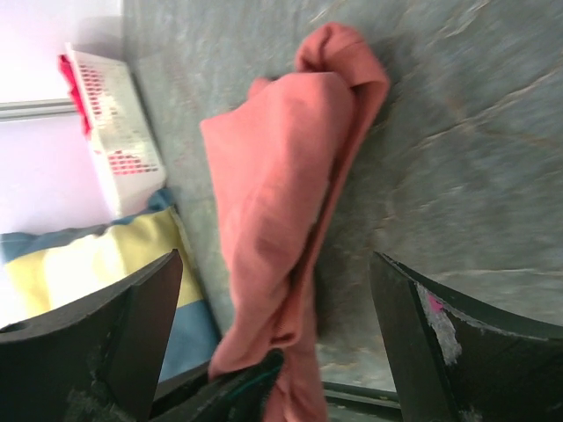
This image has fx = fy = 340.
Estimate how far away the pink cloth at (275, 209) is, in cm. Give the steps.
Actual size: about 18.0 cm
Opposite edges: (246, 365), (308, 37)
Apparent size = sqrt((308 - 246)^2 + (365 - 37)^2) = 334 px
Depth = focal length * actual size / apparent size = 340 * 18.0 / 334 = 18.3 cm
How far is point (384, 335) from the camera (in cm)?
12.9
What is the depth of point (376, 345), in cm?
25.4
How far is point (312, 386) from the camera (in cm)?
22.1
